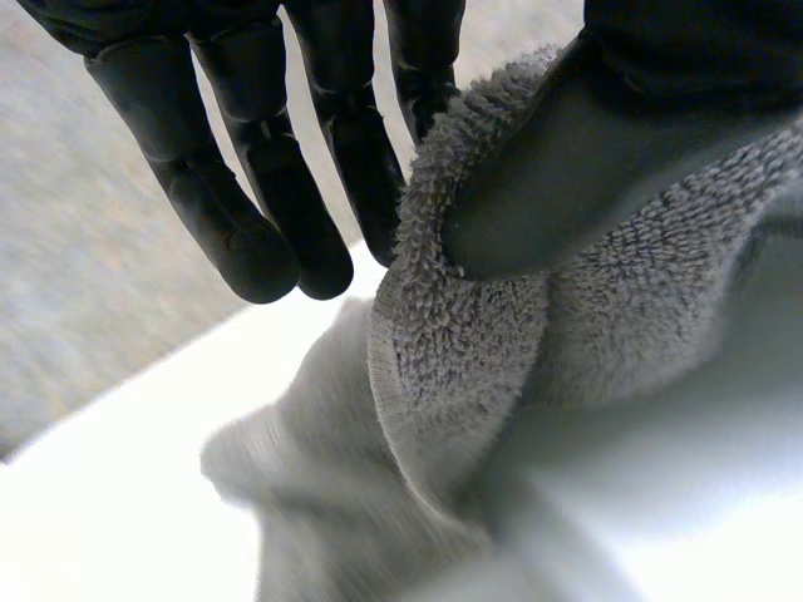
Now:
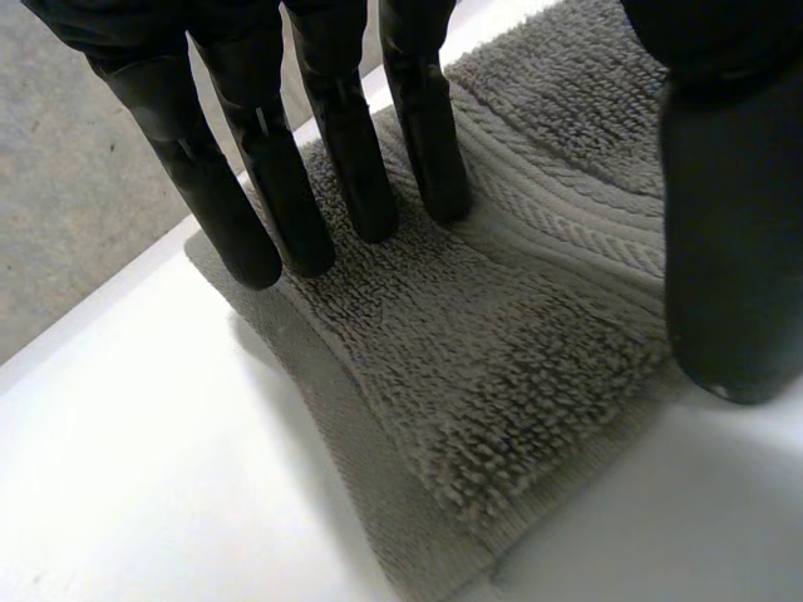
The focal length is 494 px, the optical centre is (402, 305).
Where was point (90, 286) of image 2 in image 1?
[169, 352]
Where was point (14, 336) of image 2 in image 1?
[107, 382]
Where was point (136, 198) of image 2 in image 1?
[216, 290]
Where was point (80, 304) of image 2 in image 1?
[159, 366]
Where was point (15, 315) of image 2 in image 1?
[111, 367]
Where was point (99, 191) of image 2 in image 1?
[190, 282]
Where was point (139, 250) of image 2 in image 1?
[211, 329]
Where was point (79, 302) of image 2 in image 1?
[158, 363]
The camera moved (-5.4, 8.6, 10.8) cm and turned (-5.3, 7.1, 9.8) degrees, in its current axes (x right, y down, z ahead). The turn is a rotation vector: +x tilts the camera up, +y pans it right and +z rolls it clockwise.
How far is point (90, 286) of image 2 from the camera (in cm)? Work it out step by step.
Same point in image 1: (169, 352)
Lens distortion: small
Corrected for the turn = (169, 352) rotated by (5.3, -7.1, -9.8) degrees = (100, 355)
Shift in y = 355 − 286 = 69 px
Pixels from centre = 355 − 305 = 50 px
Depth = (focal length × move down − pixels from centre × move ahead) ÷ shift = (494 × 8.6 − 50 × 10.8) ÷ 69 = (4248.4 − 540) ÷ 69 = 3708.4 ÷ 69 = 53.7 cm
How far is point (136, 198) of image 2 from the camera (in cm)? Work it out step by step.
Same point in image 1: (216, 290)
Lens distortion: small
Corrected for the turn = (216, 290) rotated by (5.3, -7.1, -9.8) degrees = (138, 281)
Shift in y = 281 − 198 = 83 px
Pixels from centre = 281 − 305 = -24 px
Depth = (focal length × move down − pixels from centre × move ahead) ÷ shift = (494 × 8.6 − (-24) × 10.8) ÷ 83 = (4248.4 − (-259.2)) ÷ 83 = 4507.6 ÷ 83 = 54.3 cm
